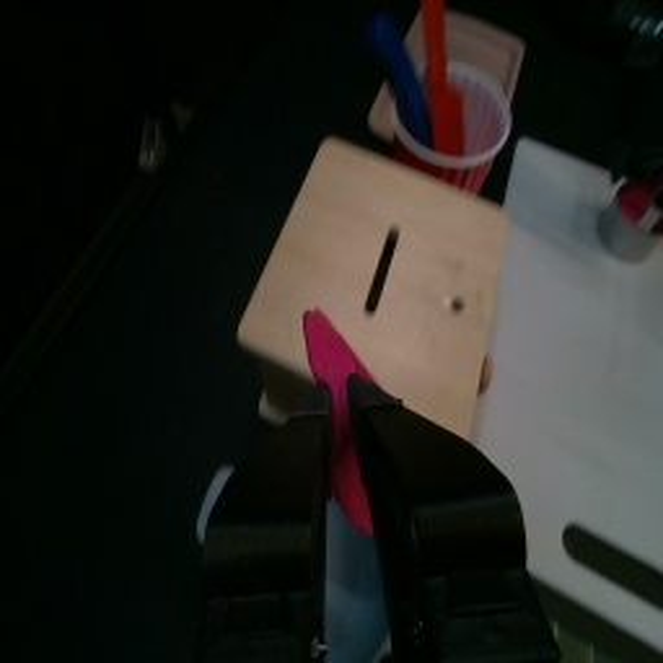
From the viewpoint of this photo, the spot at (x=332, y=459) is 131 mm away.
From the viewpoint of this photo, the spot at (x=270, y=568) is 70 mm away.
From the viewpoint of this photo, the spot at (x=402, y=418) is 105 mm away.
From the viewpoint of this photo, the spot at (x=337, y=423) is 136 mm away.
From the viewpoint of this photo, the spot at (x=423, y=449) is 89 mm away.
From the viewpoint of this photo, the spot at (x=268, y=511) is 74 mm away.
